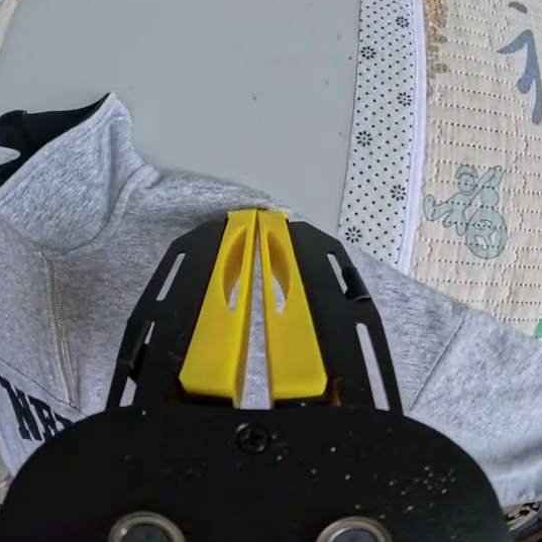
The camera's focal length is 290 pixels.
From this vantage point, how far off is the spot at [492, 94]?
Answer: ~0.21m
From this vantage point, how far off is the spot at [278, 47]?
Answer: ~0.23m
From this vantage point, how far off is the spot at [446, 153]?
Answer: ~0.24m
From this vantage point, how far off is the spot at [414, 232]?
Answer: ~0.25m
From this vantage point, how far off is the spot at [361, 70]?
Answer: ~0.23m
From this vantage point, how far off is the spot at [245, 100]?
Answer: ~0.24m
